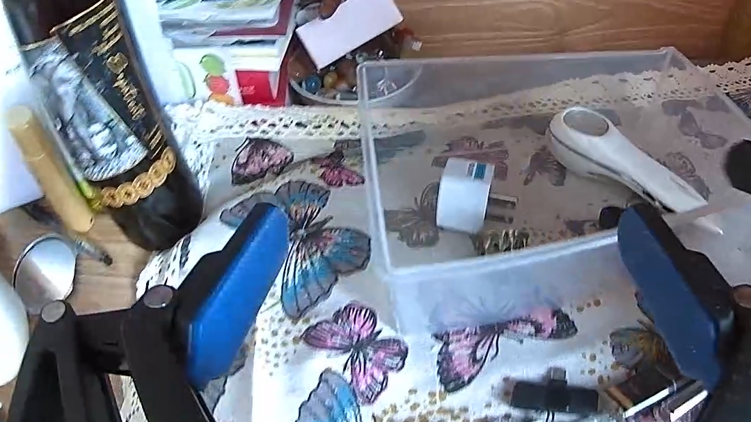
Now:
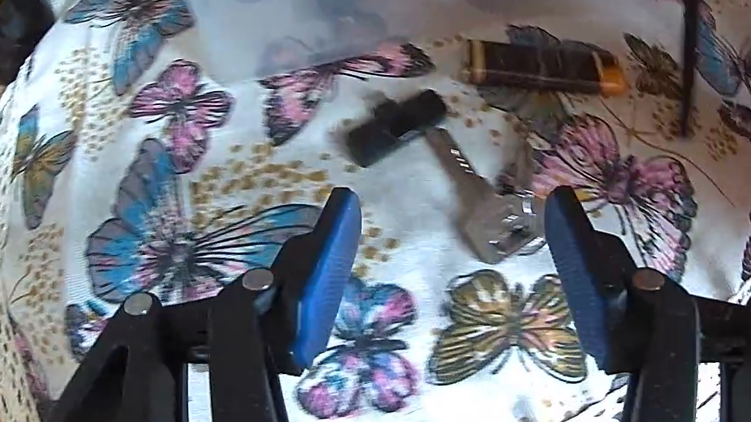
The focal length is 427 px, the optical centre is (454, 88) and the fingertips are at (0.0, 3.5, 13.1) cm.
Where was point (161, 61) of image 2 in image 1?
[334, 298]
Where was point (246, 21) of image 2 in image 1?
[424, 287]
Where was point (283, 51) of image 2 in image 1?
[452, 309]
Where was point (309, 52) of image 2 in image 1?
[474, 311]
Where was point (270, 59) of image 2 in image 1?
[440, 315]
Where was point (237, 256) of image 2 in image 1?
out of view
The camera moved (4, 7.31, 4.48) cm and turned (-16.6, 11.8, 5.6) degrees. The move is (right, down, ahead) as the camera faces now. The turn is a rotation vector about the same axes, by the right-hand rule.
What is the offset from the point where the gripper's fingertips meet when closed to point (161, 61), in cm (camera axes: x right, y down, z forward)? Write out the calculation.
Same point in image 1: (334, 298)
Lens distortion: too large to triangulate
Depth ≈ 16.8 cm
Right of the camera ≈ -13.9 cm
Down from the camera ≈ -1.3 cm
Offset = (right, down, depth) − fingertips = (-13.9, -1.3, 16.8) − (0.0, 3.5, 13.1) = (-13.9, -4.8, 3.7) cm
If I closed now, would that point be between the fingertips? no
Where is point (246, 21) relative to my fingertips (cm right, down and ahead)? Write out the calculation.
Same point in image 1: (424, 287)
Lens distortion: too large to triangulate
Depth ≈ 14.8 cm
Right of the camera ≈ -7.9 cm
Down from the camera ≈ -2.5 cm
Offset = (right, down, depth) − fingertips = (-7.9, -2.5, 14.8) − (0.0, 3.5, 13.1) = (-7.9, -6.0, 1.7) cm
If I closed now, would that point be between the fingertips? no
